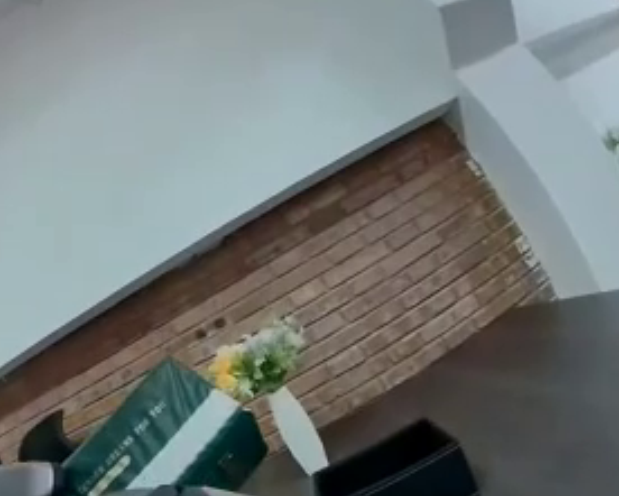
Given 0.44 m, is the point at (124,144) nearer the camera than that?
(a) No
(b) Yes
(a) No

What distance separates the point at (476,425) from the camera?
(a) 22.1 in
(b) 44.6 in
(a) 22.1 in

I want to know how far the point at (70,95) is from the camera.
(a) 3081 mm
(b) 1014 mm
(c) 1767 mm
(b) 1014 mm

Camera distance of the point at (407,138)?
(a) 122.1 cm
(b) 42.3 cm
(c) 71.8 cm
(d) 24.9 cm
(a) 122.1 cm

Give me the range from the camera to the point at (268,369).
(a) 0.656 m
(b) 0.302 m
(a) 0.656 m

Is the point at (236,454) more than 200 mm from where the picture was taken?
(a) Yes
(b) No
(b) No

